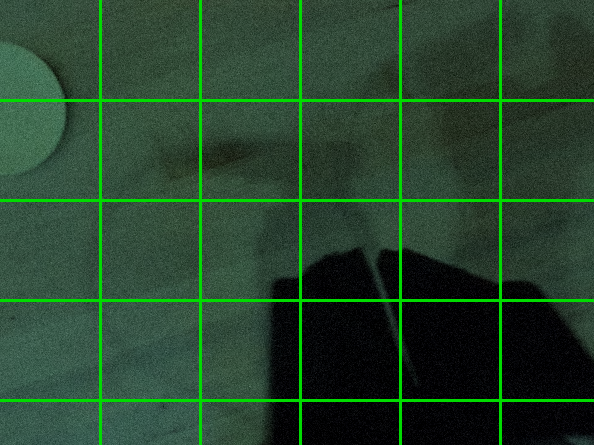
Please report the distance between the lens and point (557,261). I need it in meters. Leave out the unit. 0.454
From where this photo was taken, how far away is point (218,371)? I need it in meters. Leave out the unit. 0.424
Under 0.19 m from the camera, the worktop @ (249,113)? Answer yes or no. No
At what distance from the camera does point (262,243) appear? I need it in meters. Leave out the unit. 0.421
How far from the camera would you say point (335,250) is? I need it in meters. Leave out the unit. 0.429
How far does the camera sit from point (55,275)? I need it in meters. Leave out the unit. 0.401
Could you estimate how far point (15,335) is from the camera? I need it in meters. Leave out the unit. 0.401
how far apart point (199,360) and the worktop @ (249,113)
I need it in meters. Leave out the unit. 0.236
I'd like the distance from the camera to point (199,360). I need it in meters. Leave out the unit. 0.421
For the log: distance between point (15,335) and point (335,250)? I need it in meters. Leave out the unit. 0.308
